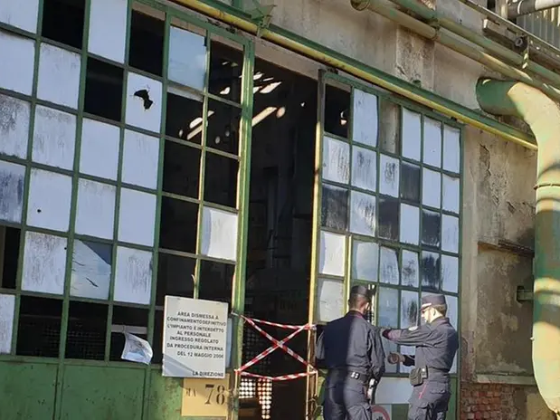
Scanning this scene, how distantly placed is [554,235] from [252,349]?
3625 millimetres

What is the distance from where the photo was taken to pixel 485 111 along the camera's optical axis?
10.8 meters

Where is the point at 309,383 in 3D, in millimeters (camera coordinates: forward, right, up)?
(8405, 273, -1583)

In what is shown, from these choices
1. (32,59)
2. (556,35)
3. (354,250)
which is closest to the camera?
(32,59)

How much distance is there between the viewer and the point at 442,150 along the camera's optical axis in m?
10.1

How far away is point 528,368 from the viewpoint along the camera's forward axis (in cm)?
1123

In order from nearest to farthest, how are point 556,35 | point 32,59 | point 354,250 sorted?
1. point 32,59
2. point 354,250
3. point 556,35

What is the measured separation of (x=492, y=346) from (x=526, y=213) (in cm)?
182

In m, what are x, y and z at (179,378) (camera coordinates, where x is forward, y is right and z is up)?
(7.20, -0.78, -1.32)

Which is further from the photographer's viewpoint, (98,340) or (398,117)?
(398,117)

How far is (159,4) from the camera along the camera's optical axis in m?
7.31

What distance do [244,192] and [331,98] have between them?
5.56 feet

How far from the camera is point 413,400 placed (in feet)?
27.0

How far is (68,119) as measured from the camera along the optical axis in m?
6.62

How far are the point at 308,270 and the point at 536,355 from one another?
2681mm

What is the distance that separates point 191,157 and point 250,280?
3084 millimetres

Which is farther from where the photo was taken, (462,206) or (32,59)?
(462,206)

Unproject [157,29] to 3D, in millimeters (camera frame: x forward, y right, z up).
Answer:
(7432, -986, 1457)

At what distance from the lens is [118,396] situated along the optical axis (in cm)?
676

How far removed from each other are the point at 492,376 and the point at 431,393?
2.67m

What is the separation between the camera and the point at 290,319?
32.0 ft

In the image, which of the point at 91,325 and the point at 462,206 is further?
the point at 462,206

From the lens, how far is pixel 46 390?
20.7 feet
